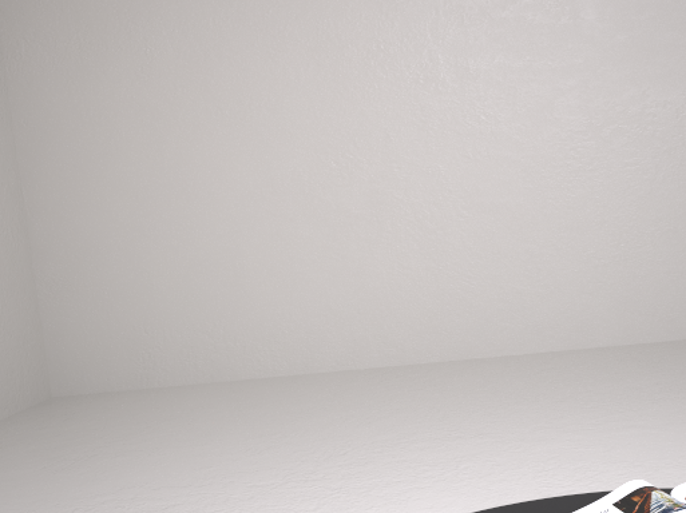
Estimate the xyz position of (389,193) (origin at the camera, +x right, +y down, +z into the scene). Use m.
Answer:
(0.26, -0.35, 6.47)

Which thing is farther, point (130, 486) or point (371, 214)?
point (371, 214)

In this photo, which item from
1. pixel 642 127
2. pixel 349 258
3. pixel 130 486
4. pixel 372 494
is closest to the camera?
pixel 372 494

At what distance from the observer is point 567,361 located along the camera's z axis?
5.99m

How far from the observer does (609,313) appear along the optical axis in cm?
626

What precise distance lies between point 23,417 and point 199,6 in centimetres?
241

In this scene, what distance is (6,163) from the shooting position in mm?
6803

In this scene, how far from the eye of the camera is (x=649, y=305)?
20.4ft

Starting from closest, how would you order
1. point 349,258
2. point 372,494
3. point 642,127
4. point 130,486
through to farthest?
point 372,494
point 130,486
point 642,127
point 349,258

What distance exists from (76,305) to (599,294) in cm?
297

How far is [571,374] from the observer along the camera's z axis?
221 inches

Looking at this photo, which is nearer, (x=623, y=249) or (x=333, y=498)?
(x=333, y=498)

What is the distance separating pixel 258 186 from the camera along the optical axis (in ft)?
21.8

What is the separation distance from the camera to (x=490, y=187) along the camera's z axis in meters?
6.34

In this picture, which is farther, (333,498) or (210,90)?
(210,90)

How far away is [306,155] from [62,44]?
153 centimetres

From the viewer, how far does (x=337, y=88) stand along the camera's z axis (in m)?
6.48

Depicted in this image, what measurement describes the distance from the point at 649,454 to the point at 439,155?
2.77 meters

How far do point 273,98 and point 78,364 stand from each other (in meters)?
1.91

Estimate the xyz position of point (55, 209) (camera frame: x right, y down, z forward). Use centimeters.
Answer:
(-162, -27, 691)

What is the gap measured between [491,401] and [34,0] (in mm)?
3544

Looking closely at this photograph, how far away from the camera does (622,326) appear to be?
20.5 ft

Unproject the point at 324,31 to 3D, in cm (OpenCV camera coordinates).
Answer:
(-10, -122, 647)
